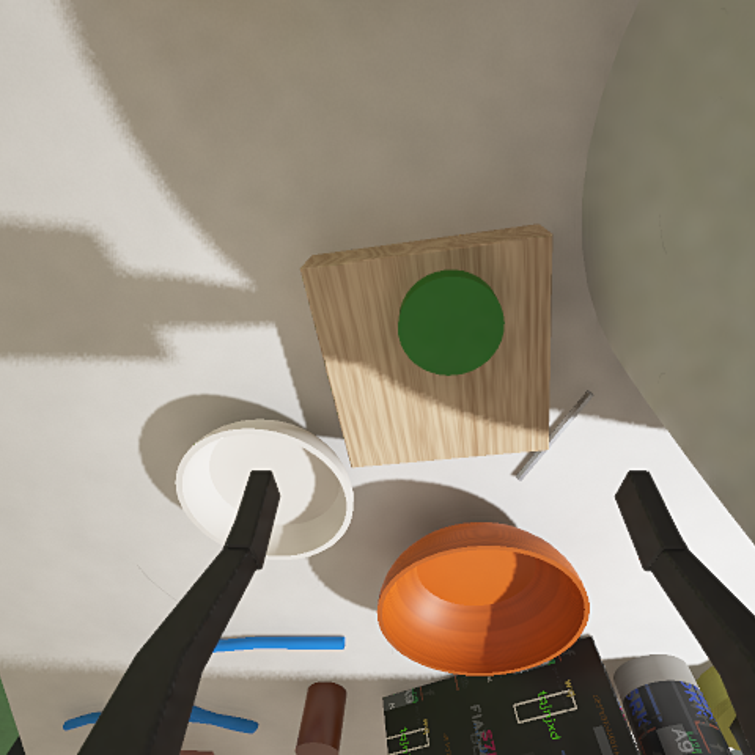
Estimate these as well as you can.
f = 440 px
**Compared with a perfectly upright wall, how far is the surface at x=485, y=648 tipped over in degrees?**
22

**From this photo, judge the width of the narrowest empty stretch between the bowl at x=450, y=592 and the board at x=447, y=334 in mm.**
35

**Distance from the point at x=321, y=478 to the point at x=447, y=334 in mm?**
101

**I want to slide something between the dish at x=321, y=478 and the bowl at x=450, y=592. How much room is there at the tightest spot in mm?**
27

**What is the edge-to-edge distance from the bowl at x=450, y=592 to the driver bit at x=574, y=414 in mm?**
20

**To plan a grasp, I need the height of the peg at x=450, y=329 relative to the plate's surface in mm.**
8

